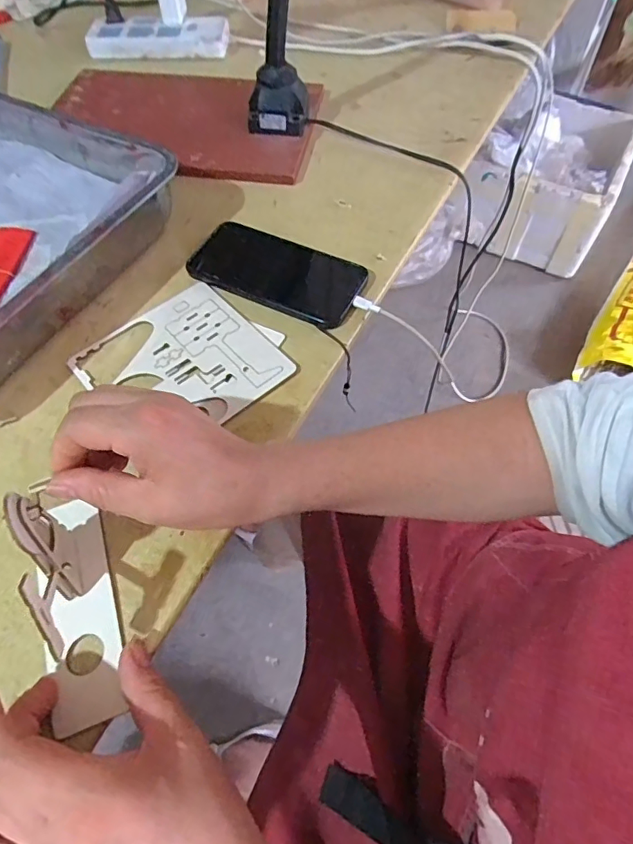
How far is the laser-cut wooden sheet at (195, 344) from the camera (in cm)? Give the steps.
Opposite edges: (68, 363), (296, 371)
Actual size ~ 19.3 cm
Size in the image = sqrt((296 - 68)**2 + (371 - 363)**2) = 228 px
Focal length ~ 510 px
Distance = focal length * actual size / size in the image = 510 * 19.3 / 228 = 43.2 cm
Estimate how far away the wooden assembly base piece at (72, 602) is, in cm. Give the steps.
Opposite edges: (37, 493), (83, 731)
Actual size ~ 14.3 cm
Size in the image = sqrt((83 - 37)**2 + (731 - 493)**2) = 242 px
Distance = focal length * actual size / size in the image = 510 * 14.3 / 242 = 30.1 cm
